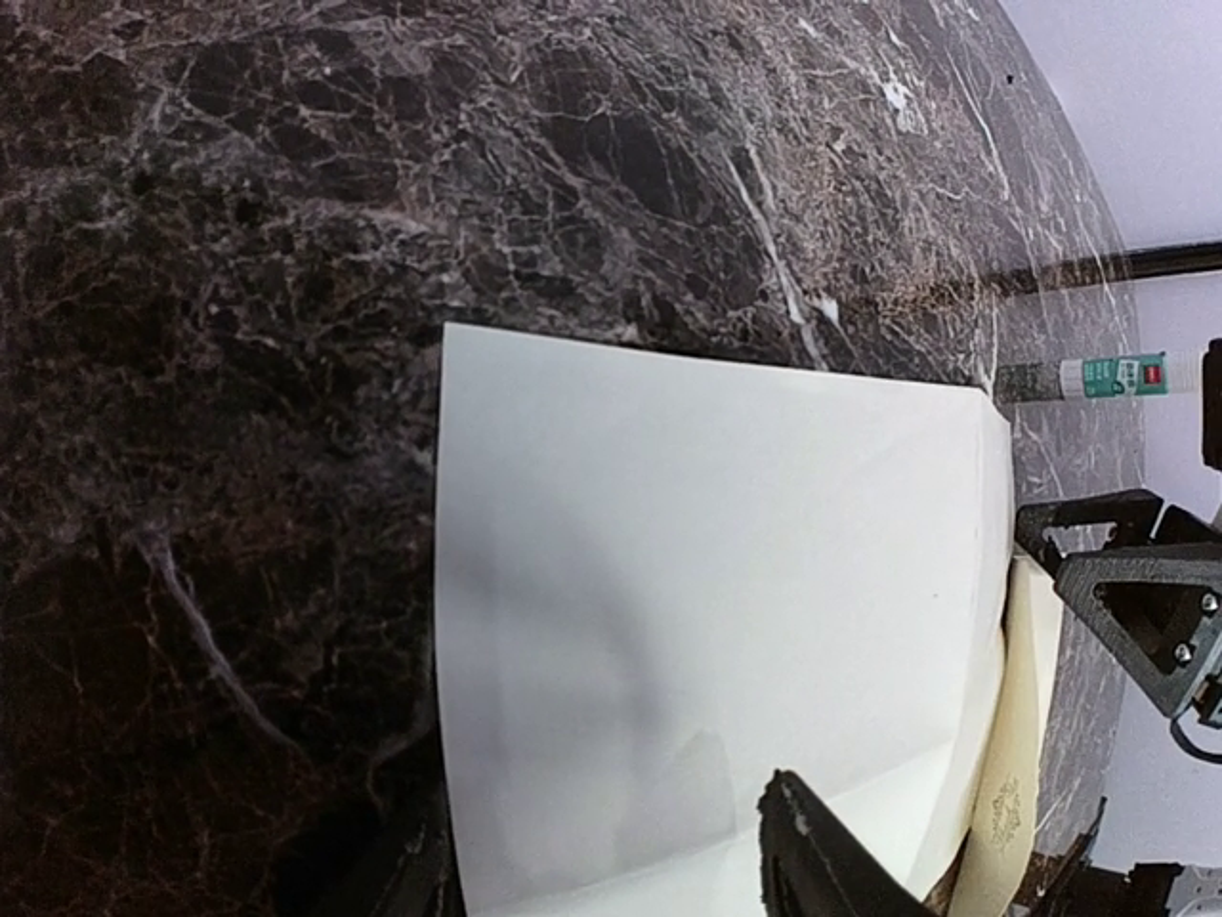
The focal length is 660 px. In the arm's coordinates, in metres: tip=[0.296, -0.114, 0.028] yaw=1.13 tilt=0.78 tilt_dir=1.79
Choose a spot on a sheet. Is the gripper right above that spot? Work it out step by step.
Sheet: at (718, 574)
Spot straight below the gripper: (550, 773)
Offset right in the image ~ 0.040 m
Offset up in the image ~ 0.032 m
Image right, in the arm's axes = (cos(yaw), sin(yaw)) = (cos(1.13), sin(1.13)) = (0.427, 0.904)
Image up, in the arm's axes = (-sin(yaw), cos(yaw)) = (-0.904, 0.427)
Move = offset right * image right + offset up * image up = 0.040 * (0.427, 0.904) + 0.032 * (-0.904, 0.427) = (-0.012, 0.050) m
New position = tip + move = (0.296, -0.114) + (-0.012, 0.050) = (0.284, -0.064) m
Length of the move = sqrt((-0.012)**2 + 0.050**2) = 0.051 m
Lined up (within 0.02 m)? 0.051 >= 0.02, so no
